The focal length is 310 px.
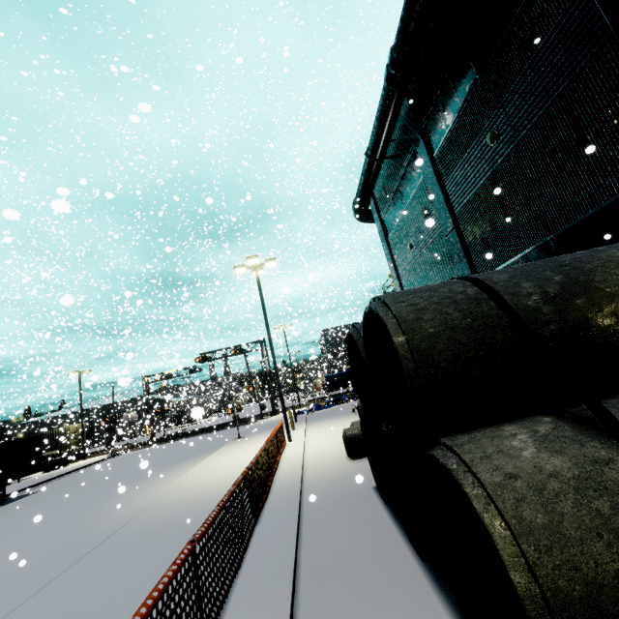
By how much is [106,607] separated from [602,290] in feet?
26.8

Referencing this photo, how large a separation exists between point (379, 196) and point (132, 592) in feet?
71.6

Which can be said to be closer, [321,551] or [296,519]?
[321,551]

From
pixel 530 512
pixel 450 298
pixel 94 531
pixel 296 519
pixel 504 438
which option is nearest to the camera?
pixel 530 512

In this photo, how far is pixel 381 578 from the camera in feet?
13.9

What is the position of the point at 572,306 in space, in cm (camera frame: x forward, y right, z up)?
(343, 291, 4)

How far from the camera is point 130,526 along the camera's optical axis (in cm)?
838

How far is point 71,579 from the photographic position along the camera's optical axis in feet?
19.8

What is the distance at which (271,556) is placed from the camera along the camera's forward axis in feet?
17.0

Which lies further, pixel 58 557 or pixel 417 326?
pixel 58 557

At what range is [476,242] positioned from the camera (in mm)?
11984

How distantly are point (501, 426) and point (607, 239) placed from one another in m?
7.11

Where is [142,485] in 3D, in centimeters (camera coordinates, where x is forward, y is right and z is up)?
(1494, -805, -847)

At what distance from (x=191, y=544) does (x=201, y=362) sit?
34465 mm

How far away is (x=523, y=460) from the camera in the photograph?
2492 mm

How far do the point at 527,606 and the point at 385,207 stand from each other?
2093 cm

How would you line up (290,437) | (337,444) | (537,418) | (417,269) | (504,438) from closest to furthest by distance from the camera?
1. (504,438)
2. (537,418)
3. (337,444)
4. (290,437)
5. (417,269)

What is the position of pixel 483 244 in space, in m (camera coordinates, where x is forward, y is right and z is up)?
(11.62, 6.52, 2.45)

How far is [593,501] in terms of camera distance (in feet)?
7.13

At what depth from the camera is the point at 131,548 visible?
687 cm

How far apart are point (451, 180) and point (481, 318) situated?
37.6ft

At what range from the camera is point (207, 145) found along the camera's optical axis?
18.2ft
